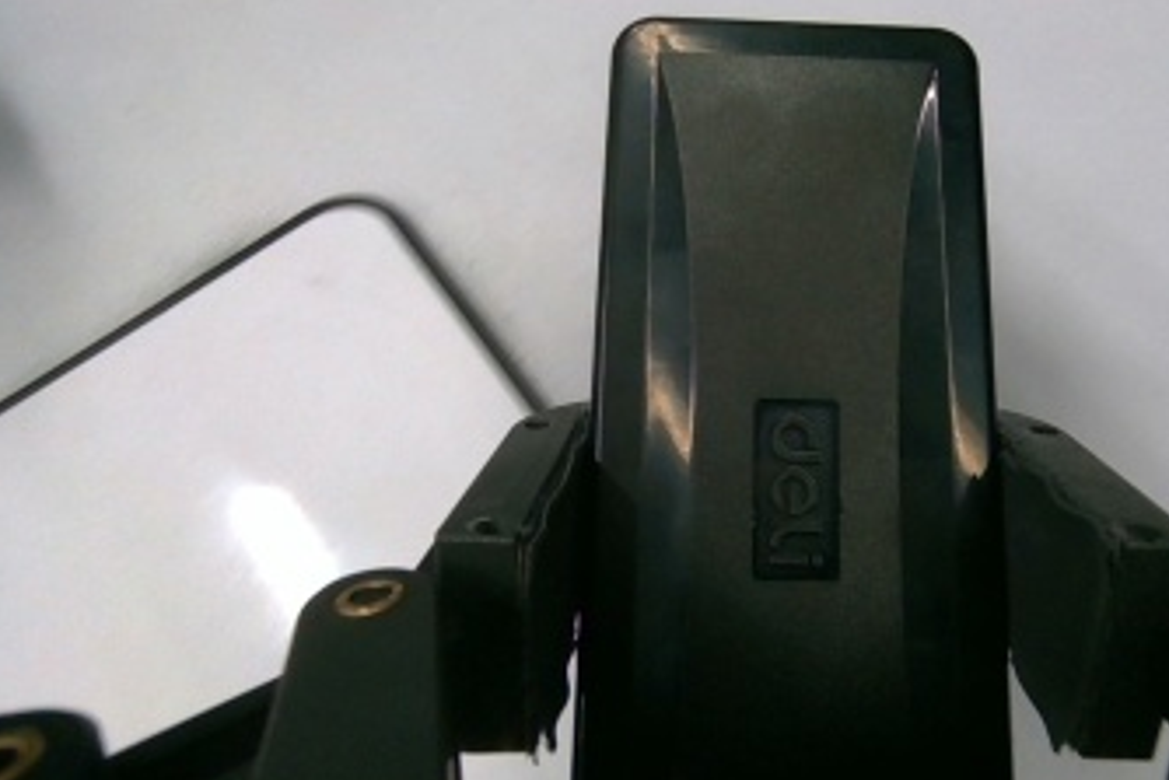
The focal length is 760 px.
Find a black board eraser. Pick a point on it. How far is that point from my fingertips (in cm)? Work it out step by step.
Where the fingertips would meet: pixel (762, 446), depth ≈ 11.2 cm
Black board eraser: pixel (785, 417), depth ≈ 7.7 cm
Ahead = object depth - fingertip depth = 7.7 - 11.2 = -3.5 cm
Right of the fingertips ≈ 0.0 cm
Down from the fingertips ≈ -0.5 cm
Straight-line distance = √(ahead² + right² + down²) = √((-3.5)² + 0.0² + (-0.5)²) = 3.5 cm
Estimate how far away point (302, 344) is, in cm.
18.8
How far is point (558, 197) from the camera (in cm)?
20.2
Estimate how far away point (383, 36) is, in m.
0.23
